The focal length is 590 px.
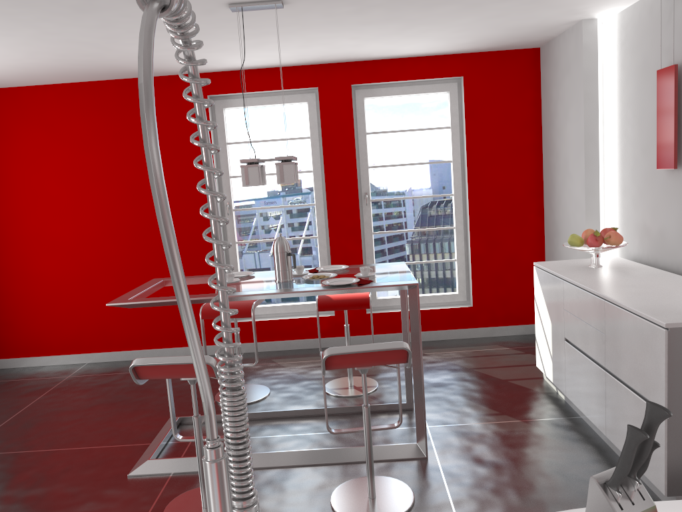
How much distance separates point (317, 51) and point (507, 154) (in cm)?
194

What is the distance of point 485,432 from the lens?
3585 mm

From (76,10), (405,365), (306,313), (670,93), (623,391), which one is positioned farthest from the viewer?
(306,313)

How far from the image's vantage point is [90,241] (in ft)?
18.1

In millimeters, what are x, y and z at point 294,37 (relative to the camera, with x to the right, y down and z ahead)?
(-331, -1562, 4229)

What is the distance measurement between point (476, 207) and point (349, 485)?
311 cm

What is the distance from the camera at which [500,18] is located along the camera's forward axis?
13.4 feet

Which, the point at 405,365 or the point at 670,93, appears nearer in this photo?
the point at 405,365

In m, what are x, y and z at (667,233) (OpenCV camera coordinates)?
(2.06, -0.14, 3.72)

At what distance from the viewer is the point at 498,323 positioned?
18.3 ft

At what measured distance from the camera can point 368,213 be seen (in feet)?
18.2

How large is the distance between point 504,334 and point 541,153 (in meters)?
1.71

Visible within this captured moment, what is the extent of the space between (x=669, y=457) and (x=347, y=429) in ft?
4.87

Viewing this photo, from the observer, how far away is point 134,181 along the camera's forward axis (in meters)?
5.43

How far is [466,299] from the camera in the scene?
566cm

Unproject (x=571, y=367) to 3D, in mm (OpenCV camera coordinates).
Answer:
(1433, 695, 3678)

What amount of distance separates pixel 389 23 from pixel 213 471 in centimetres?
385

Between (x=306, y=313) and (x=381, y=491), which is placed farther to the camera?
(x=306, y=313)

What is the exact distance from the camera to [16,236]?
5.51m

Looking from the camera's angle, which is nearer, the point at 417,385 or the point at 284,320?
the point at 417,385

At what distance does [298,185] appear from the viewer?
5.54 m

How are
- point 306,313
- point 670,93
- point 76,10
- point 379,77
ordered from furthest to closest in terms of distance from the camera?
1. point 306,313
2. point 379,77
3. point 670,93
4. point 76,10

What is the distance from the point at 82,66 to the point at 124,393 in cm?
262
